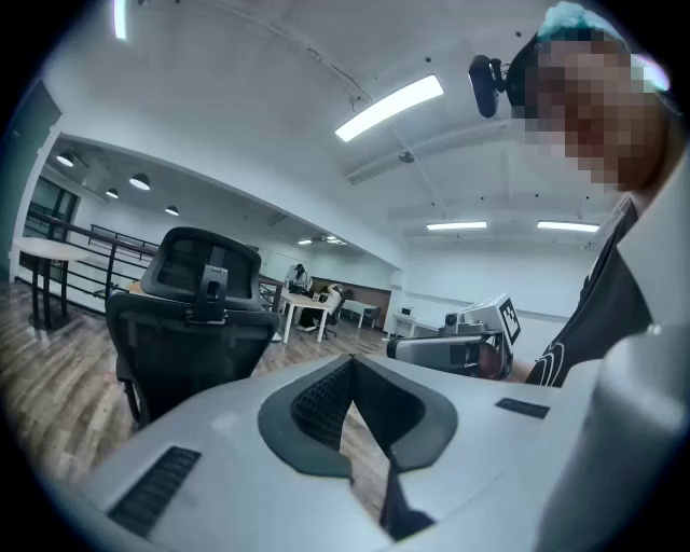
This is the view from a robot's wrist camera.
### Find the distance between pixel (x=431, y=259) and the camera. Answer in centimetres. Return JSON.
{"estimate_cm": 419.9}

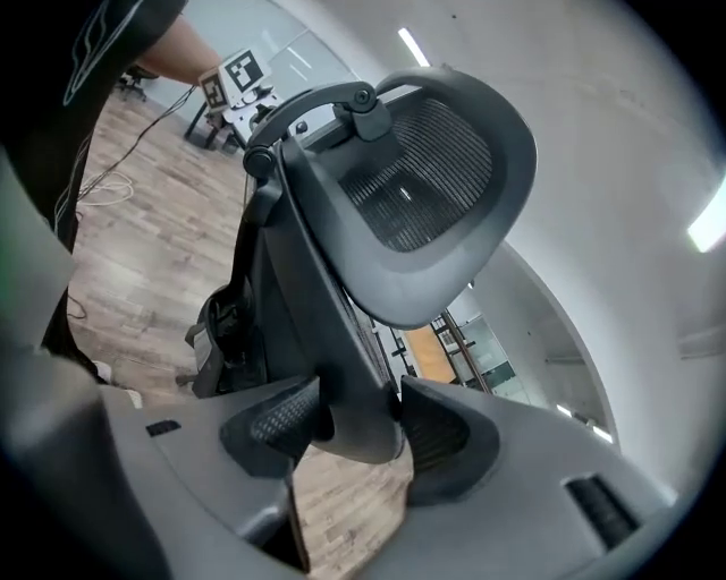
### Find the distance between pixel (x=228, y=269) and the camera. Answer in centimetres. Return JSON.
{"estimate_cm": 125.4}

